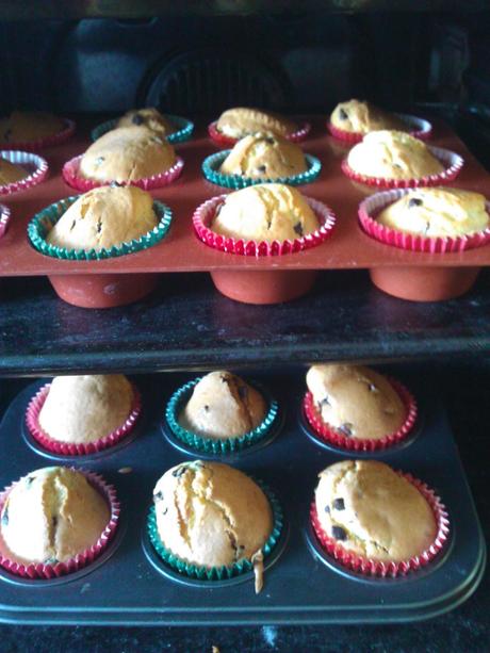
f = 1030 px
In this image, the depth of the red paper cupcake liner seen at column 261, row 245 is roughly four hundred ninety-one millimetres.
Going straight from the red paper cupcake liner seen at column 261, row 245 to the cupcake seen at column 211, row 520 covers one hundred forty-nine millimetres.
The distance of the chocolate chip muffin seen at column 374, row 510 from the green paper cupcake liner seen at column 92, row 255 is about one hundred ninety-eight millimetres.
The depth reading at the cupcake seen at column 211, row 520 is five hundred thirty-seven millimetres.
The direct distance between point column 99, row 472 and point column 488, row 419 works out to two hundred forty-five millimetres.
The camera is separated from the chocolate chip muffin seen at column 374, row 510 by five hundred forty-three millimetres.
